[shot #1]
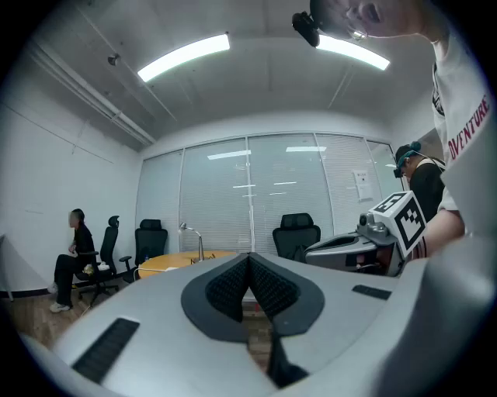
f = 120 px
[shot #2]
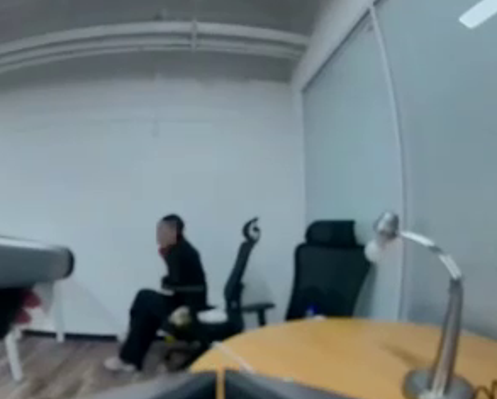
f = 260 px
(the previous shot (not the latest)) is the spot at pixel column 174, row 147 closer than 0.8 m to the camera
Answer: No.
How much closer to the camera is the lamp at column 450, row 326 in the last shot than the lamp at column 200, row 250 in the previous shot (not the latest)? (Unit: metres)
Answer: 0.60
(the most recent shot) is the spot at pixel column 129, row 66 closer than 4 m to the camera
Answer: Yes.
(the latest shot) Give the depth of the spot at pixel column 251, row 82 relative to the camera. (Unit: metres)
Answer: 2.57
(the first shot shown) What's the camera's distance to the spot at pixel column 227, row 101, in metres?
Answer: 1.91
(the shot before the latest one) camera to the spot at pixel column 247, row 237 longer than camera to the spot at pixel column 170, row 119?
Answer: No.
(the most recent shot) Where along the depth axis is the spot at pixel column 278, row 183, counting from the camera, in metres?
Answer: 2.43
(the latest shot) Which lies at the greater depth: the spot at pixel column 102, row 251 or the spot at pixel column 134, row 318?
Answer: spot at pixel column 102, row 251
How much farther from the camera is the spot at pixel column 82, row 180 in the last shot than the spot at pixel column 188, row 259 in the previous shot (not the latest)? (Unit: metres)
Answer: 1.11
